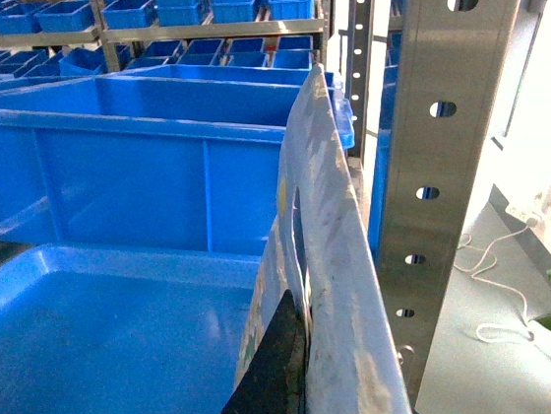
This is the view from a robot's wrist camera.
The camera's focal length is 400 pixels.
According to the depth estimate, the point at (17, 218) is 46.8 centimeters from the camera.
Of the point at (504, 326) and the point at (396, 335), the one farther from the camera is the point at (504, 326).
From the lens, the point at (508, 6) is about 17.1 centimeters away.
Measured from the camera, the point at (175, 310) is 39.5 centimeters away.
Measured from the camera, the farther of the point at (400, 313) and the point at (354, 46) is the point at (354, 46).
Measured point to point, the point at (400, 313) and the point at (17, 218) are 44.7 centimeters apart.
